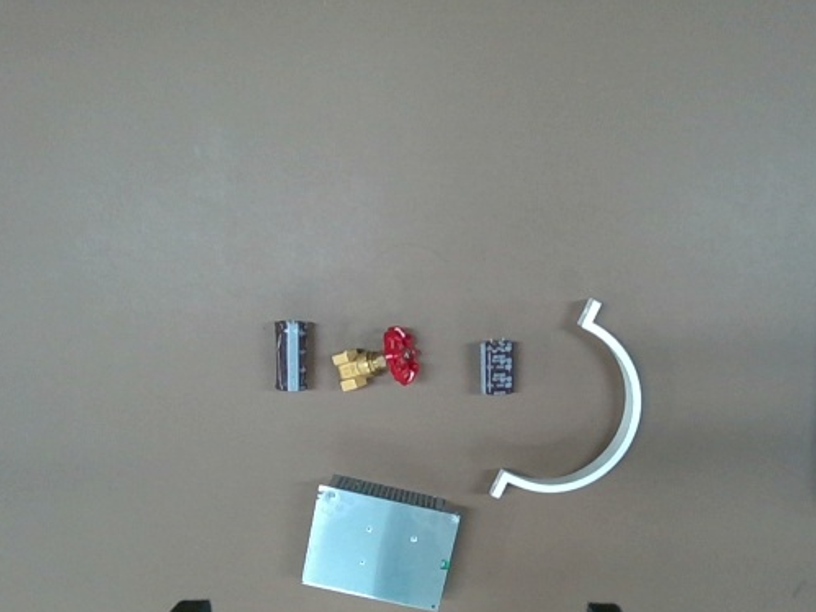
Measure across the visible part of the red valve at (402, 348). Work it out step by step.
Physical span ~ 4.9 cm
Edges: (402, 328), (402, 383)
Apparent span = 383 - 328 = 55 px
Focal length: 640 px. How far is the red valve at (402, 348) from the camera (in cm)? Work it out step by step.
Distance = focal length * physical span / apparent span = 640 * 4.9 / 55 = 57.0 cm
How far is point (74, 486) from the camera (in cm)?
61.1
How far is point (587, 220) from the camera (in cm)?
56.1
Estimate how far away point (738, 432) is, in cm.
59.2
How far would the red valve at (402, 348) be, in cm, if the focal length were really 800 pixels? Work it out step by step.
Distance = focal length * physical span / apparent span = 800 * 4.9 / 55 = 71.3 cm
